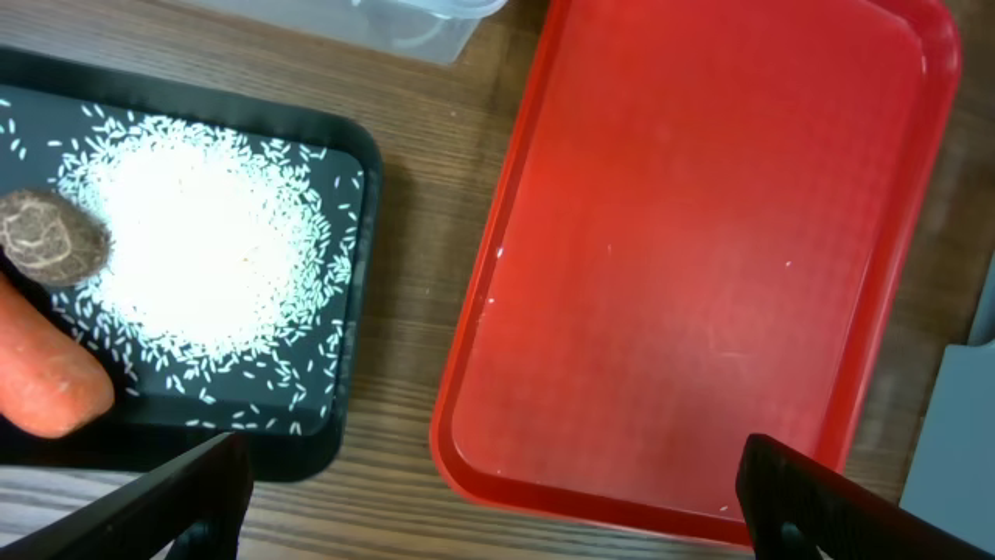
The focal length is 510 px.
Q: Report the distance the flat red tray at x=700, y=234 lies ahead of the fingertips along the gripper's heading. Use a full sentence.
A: Depth-wise, along the approach, the flat red tray at x=700, y=234 lies in front of the fingers by 248 millimetres.
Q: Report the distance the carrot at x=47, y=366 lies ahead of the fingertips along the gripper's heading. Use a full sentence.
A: Depth-wise, along the approach, the carrot at x=47, y=366 lies in front of the fingers by 119 millimetres.
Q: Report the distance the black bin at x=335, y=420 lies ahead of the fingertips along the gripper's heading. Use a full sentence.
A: Depth-wise, along the approach, the black bin at x=335, y=420 lies in front of the fingers by 148 millimetres.
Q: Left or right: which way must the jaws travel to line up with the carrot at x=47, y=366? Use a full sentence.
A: In this image, the carrot at x=47, y=366 sits on the gripper's left.
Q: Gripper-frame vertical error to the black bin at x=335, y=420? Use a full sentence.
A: The up/down move of the end effector in its own frame that lines it up with the black bin at x=335, y=420 is 122 millimetres down.
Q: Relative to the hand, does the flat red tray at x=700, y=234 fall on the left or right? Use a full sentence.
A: The side of the gripper that the flat red tray at x=700, y=234 is on is the right.
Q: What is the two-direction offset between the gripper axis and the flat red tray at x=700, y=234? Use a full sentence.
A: To line the gripper up with the flat red tray at x=700, y=234 in its own frame, it should move 136 millimetres right and 49 millimetres down.
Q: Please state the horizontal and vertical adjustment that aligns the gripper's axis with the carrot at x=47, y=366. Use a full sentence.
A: The alignment correction needed for the carrot at x=47, y=366 in the gripper's frame is 209 millimetres left and 65 millimetres down.
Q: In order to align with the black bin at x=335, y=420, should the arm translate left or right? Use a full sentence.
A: The black bin at x=335, y=420 lies to the gripper's left.
